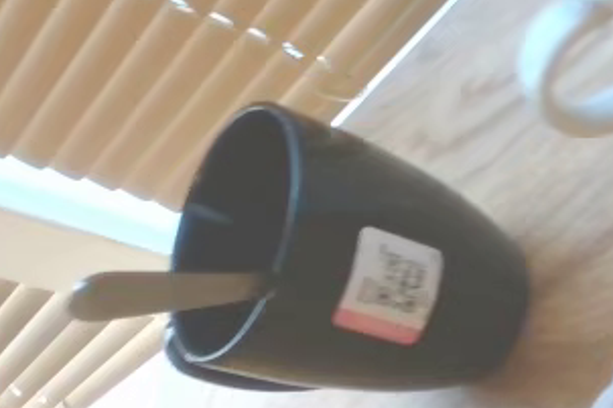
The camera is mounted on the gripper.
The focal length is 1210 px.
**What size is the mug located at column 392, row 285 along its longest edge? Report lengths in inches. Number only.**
4.7

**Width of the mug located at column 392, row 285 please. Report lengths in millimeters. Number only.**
77

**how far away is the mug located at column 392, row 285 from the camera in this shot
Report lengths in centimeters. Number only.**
36.3

